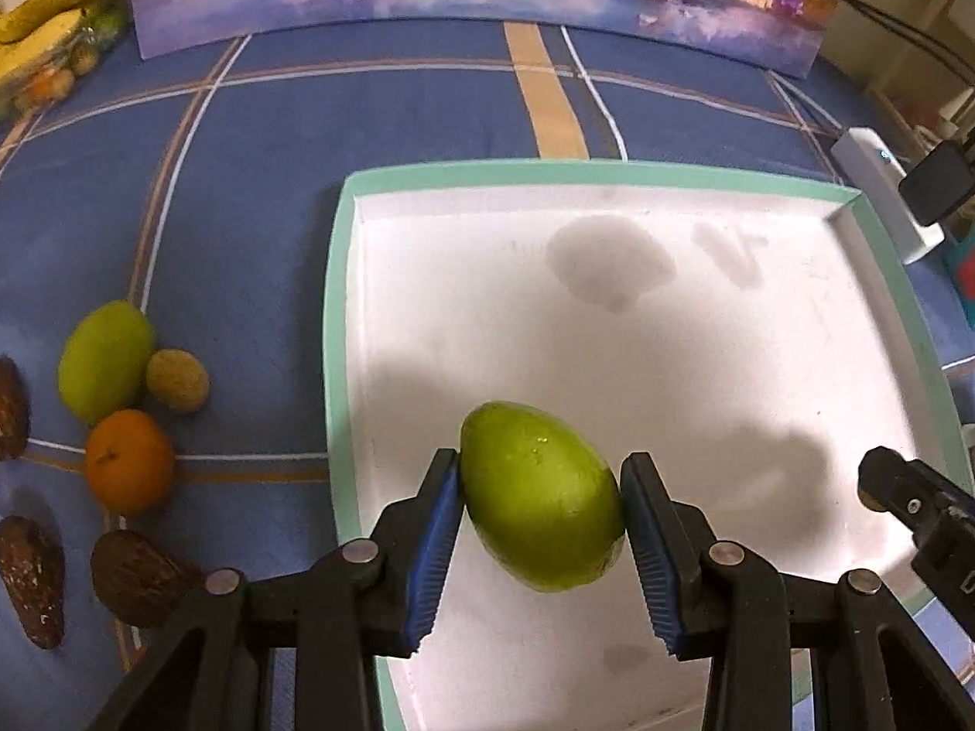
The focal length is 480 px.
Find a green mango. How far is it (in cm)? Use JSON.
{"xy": [539, 515], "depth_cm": 9.7}
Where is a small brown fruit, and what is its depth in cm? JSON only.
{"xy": [177, 379], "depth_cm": 13.6}
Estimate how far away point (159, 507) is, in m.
0.127
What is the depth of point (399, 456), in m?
0.156
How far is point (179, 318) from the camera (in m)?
0.158
